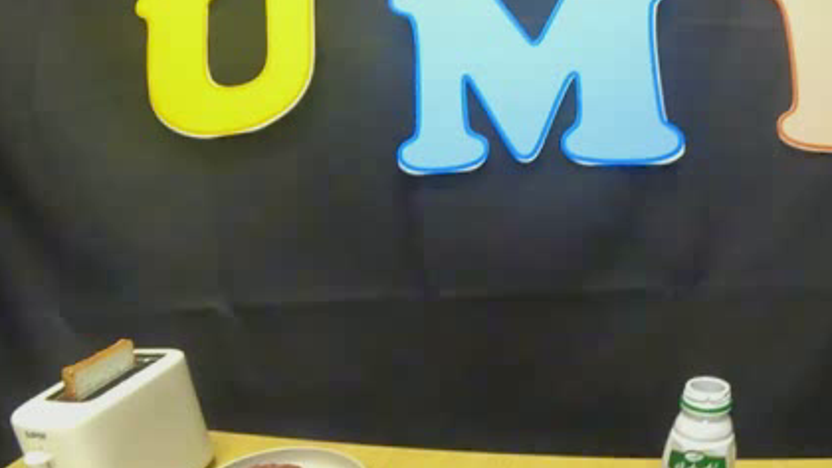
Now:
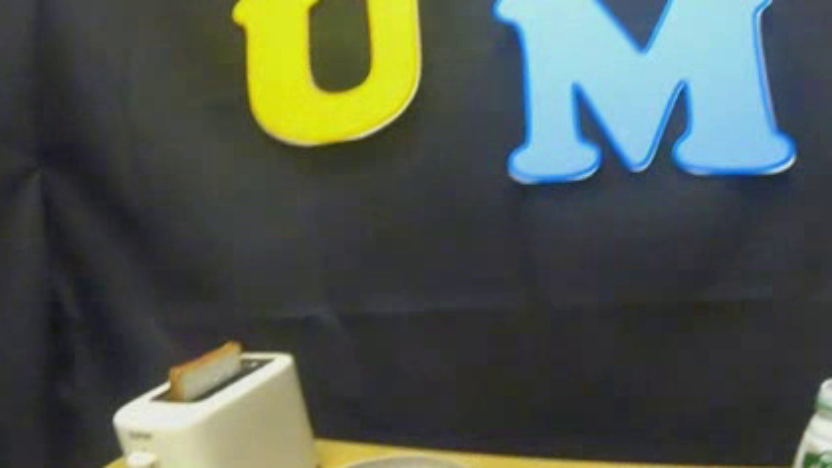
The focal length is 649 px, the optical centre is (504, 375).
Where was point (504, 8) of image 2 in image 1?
[399, 0]
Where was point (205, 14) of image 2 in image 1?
[110, 8]
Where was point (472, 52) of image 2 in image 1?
[366, 44]
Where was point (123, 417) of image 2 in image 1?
[20, 417]
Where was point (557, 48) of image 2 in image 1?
[450, 40]
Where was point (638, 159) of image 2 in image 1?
[526, 150]
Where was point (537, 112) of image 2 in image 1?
[428, 103]
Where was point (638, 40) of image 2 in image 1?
[531, 32]
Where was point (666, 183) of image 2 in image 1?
[554, 174]
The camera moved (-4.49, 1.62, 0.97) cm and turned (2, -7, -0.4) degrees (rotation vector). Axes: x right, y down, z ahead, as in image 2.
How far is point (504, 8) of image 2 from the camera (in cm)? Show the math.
In image 1: (399, 0)
Lens distortion: too large to triangulate
Estimated depth ≈ 70.5 cm
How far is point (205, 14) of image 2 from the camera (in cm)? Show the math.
In image 1: (110, 8)
Lens distortion: too large to triangulate
Estimated depth ≈ 77.4 cm
